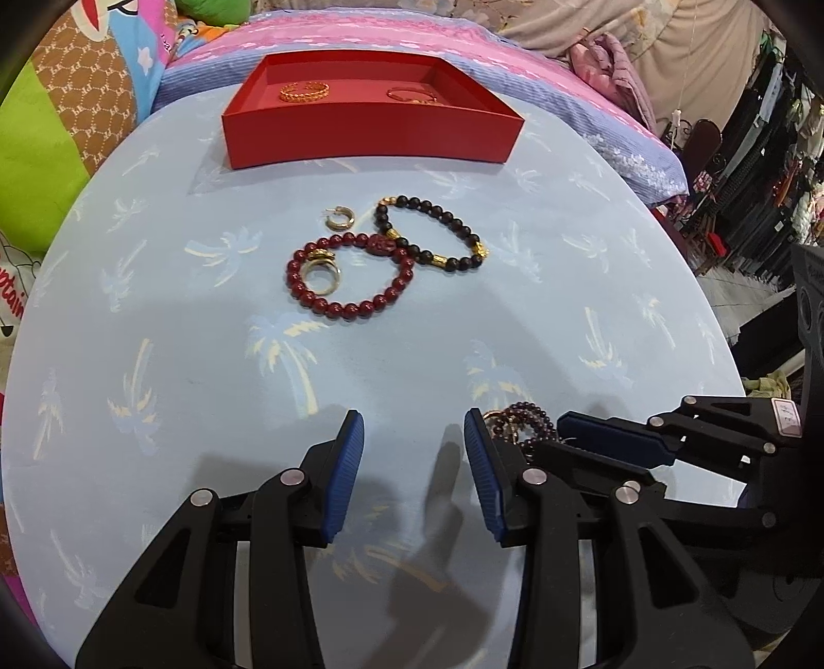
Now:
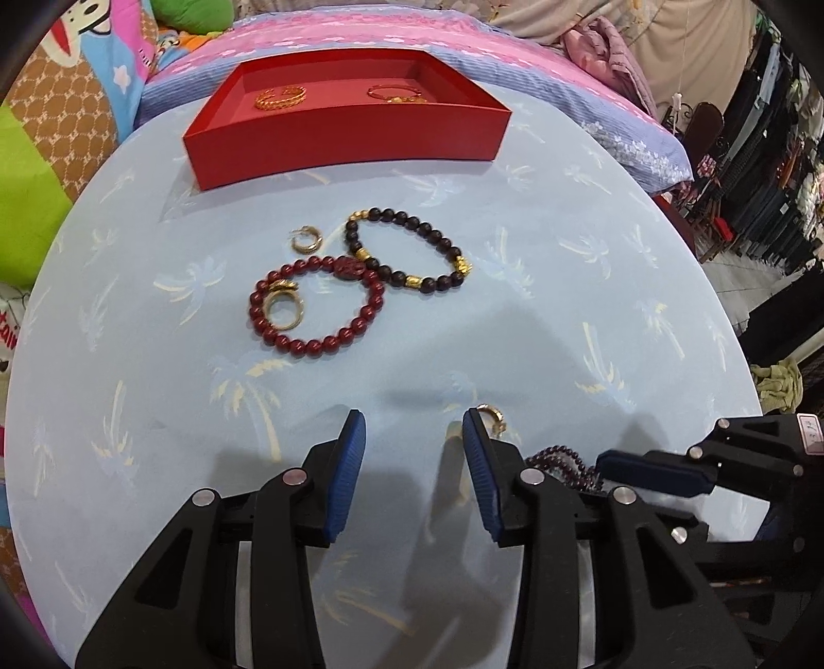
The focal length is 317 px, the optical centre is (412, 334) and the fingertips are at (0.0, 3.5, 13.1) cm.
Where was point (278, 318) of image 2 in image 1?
[315, 285]
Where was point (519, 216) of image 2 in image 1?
[529, 214]
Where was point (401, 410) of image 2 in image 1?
[430, 370]
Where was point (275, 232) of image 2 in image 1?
[307, 210]
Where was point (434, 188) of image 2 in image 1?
[453, 184]
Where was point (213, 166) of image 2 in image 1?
[245, 147]
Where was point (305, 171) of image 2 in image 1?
[331, 159]
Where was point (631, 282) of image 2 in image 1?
[628, 278]
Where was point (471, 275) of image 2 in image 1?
[488, 259]
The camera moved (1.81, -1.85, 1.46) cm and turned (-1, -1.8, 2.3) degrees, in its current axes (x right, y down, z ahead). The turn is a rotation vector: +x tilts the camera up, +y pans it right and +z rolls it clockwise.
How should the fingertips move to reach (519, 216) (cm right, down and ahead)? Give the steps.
Same point in image 1: (529, 214)
Lens distortion: too large to triangulate
Estimated depth: about 20.3 cm
Right of the camera: about 7.6 cm
Down from the camera: about -8.3 cm
From the fingertips = (right, down, depth) - fingertips = (7.6, -8.3, 20.3) - (0.0, 3.5, 13.1) = (7.6, -11.8, 7.2) cm
Would closing now pinch that exact spot? no
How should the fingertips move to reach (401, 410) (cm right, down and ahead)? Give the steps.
Same point in image 1: (430, 370)
Lens distortion: small
Corrected for the turn = (430, 370) rotated by (1, 1.8, -2.3) degrees = (441, 364)
Shift in y = 364 - 410 = -46 px
Pixels from centre = 364 - 334 = 30 px
Depth = (focal length * move down - pixels from centre * move ahead) / shift = (317 * (-1.85) - 30 * 1.46) / (-46) = (-586.45 - 43.8) / (-46) = -630.25 / (-46) = 13.7 cm
Right of the camera = (x - centre x) * depth / focal length = (401 - 412) * 13.7 / 317 = -0.5 cm
Down from the camera = (y - centre y) * depth / focal length = (410 - 334) * 13.7 / 317 = 3.3 cm
From the fingertips = (right, down, depth) - fingertips = (-0.5, 3.3, 13.7) - (0.0, 3.5, 13.1) = (-0.5, -0.2, 0.6) cm
Would closing now pinch that exact spot? maybe
